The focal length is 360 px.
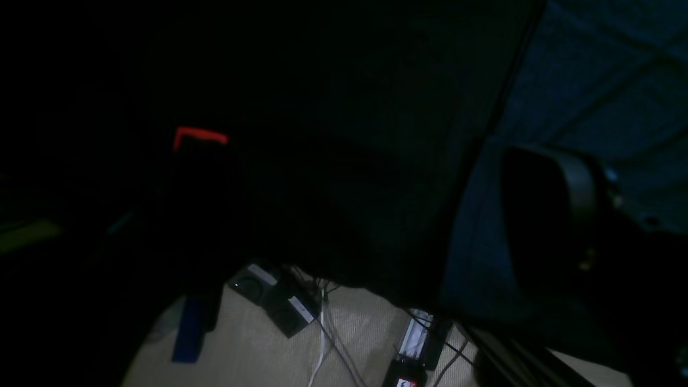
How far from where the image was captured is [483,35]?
23.5 centimetres

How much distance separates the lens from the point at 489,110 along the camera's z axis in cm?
23.8

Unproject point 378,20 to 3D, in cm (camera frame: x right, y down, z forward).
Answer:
(2.3, -11.3, 22.8)

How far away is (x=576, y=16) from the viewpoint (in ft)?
0.800

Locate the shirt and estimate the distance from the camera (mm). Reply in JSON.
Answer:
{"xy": [661, 76], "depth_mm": 252}

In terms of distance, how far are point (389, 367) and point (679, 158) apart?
2.852 feet

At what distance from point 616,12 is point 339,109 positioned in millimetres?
226

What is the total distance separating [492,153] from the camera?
0.239 metres

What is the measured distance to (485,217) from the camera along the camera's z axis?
238 millimetres

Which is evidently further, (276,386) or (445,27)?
(276,386)

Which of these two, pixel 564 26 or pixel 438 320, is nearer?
pixel 564 26

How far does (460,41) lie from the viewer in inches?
9.19

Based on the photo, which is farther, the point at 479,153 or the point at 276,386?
the point at 276,386

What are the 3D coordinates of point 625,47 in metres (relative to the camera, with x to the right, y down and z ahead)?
(0.215, -0.112, 0.249)

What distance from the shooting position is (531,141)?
0.799ft

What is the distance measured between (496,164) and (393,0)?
0.427 feet

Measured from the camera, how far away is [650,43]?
0.822ft

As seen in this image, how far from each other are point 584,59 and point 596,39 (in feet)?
0.064
